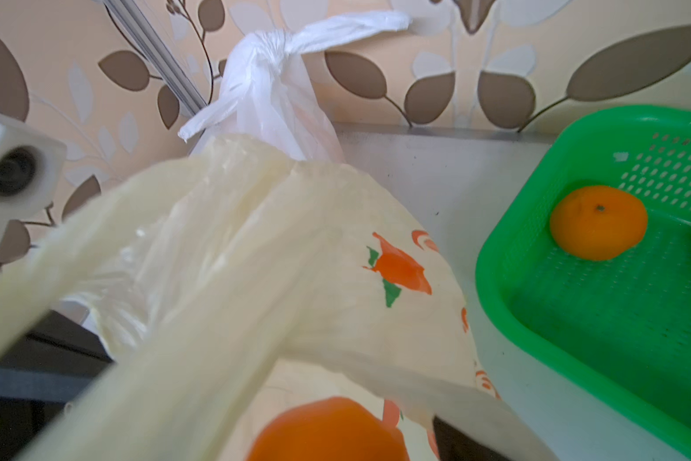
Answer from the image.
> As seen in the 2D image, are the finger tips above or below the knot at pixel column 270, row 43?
The finger tips appear below the knot at pixel column 270, row 43 in the 2D image.
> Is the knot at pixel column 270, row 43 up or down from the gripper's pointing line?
Move the gripper up.
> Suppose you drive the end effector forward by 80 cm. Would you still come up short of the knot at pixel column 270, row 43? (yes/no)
No
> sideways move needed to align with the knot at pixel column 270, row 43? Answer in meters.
Estimate: 0.045 m left.
